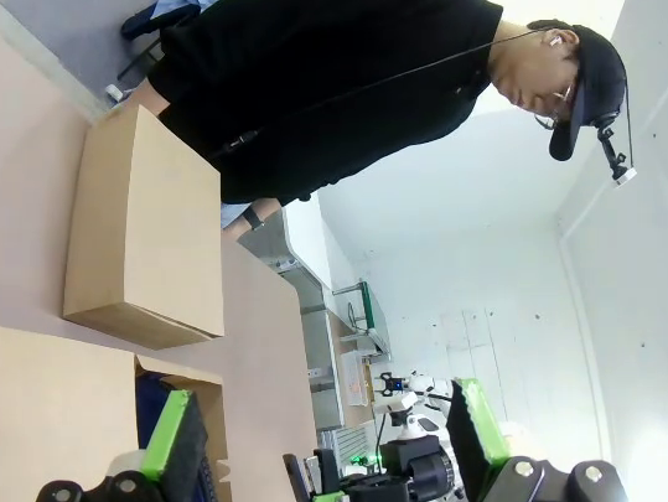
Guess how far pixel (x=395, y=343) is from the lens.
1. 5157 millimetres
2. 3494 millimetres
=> 2
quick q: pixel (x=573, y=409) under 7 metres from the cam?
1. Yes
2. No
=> 1
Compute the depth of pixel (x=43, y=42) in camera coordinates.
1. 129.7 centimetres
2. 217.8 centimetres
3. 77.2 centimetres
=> 1
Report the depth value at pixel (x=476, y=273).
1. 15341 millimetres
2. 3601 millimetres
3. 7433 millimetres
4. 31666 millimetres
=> 2
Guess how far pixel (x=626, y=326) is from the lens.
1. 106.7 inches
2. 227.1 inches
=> 1
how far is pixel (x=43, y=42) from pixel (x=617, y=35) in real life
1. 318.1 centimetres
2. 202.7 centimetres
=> 1
